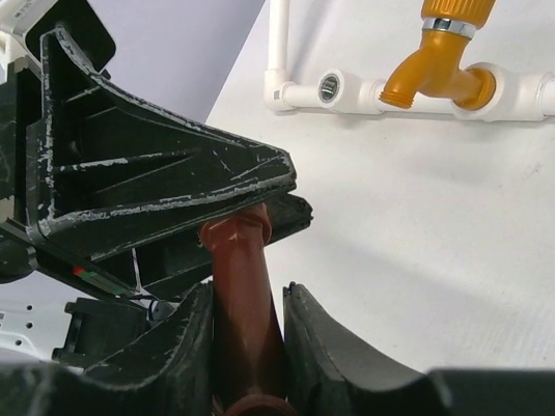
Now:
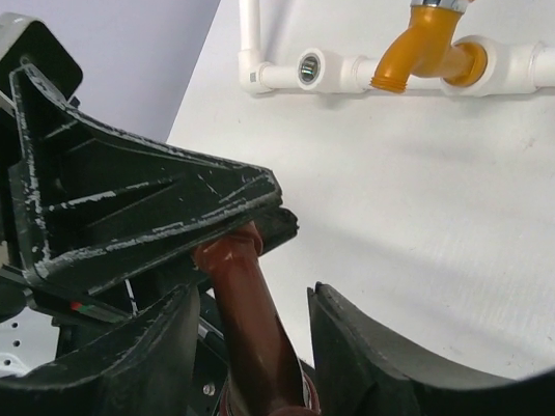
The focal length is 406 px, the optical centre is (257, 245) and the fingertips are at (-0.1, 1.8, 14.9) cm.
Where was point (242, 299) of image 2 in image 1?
[239, 282]
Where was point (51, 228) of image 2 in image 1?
[59, 188]
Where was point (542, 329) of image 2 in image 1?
[537, 349]
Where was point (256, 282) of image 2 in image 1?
[257, 269]
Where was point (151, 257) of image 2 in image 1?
[157, 229]
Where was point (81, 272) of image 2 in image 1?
[83, 235]
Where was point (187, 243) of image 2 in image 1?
[194, 218]
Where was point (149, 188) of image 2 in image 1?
[163, 159]
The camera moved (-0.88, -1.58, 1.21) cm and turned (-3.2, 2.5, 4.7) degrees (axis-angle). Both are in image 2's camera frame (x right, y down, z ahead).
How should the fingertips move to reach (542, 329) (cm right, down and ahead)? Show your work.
Match in image 1: (537, 349)
Lens distortion: small
Without the rotation = (537, 349) rotated by (3.2, -2.5, -4.7) degrees = (515, 301)
Shift in y = 301 − 329 = -28 px
Pixels from centre = 301 − 245 = 56 px
Depth = (focal length × move down − pixels from centre × move ahead) / shift = (406 × (-1.58) − 56 × 1.21) / (-28) = (-641.48 − 67.76) / (-28) = -709.24 / (-28) = 25.3 cm
Right of the camera ≈ 18.0 cm
Down from the camera ≈ 5.3 cm
Offset = (right, down, depth) − fingertips = (18.0, 5.3, 25.3) − (-0.1, 1.8, 14.9) = (18.1, 3.5, 10.4) cm
Would closing now pinch that exact spot? no
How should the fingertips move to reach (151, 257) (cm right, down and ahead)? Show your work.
Match in image 1: (157, 229)
Lens distortion: small
Without the rotation = (157, 229) rotated by (3.2, -2.5, -4.7) degrees = (136, 215)
Shift in y = 215 − 257 = -42 px
Pixels from centre = 215 − 245 = -30 px
Depth = (focal length × move down − pixels from centre × move ahead) / shift = (406 × (-1.58) − (-30) × 1.21) / (-42) = (-641.48 − (-36.3)) / (-42) = -605.18 / (-42) = 14.4 cm
Right of the camera = (x − centre x) × depth / focal length = (151 − 257) × 14.4 / 406 = -3.8 cm
Down from the camera = (y − centre y) × depth / focal length = (257 − 245) × 14.4 / 406 = 0.4 cm
Offset = (right, down, depth) − fingertips = (-3.8, 0.4, 14.4) − (-0.1, 1.8, 14.9) = (-3.7, -1.4, -0.5) cm
Would closing now pinch that exact spot? maybe
